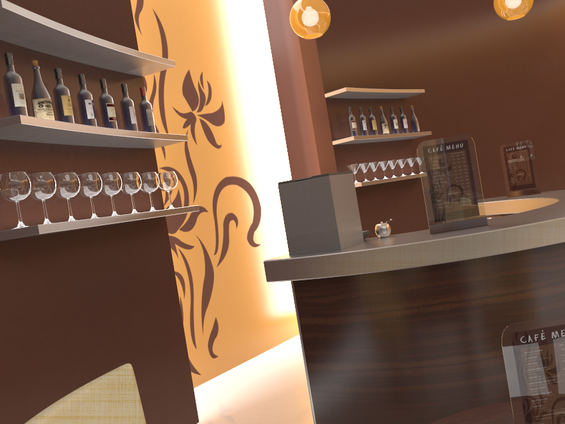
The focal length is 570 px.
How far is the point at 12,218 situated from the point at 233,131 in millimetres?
3101

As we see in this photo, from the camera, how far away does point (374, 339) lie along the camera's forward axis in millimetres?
2404

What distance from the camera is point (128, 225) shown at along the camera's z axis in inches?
125

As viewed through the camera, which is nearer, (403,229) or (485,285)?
(485,285)

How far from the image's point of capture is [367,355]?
2419mm

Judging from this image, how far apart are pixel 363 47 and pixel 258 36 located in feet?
3.54

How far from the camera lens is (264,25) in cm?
594

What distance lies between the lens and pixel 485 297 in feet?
7.62

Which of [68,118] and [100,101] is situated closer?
[68,118]

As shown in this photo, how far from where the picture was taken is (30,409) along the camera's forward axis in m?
2.33

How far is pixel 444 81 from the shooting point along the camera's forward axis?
255 inches

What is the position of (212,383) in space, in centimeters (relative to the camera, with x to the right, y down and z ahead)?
(-56, 138, 461)

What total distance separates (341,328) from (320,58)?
3.42m

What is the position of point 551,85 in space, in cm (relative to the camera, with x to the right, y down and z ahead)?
(344, -161, 718)

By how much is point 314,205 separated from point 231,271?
2.67 meters

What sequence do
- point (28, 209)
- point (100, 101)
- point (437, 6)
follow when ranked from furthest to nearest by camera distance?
point (437, 6)
point (100, 101)
point (28, 209)

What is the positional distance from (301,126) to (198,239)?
217cm

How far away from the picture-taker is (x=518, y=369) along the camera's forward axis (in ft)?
3.95

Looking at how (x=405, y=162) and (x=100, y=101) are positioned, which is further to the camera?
(x=405, y=162)

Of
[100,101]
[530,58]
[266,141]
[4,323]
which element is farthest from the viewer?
[530,58]

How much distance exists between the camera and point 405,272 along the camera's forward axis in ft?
7.72

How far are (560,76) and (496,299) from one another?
5.98 metres

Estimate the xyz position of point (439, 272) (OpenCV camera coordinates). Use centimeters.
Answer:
(65, 25, 233)
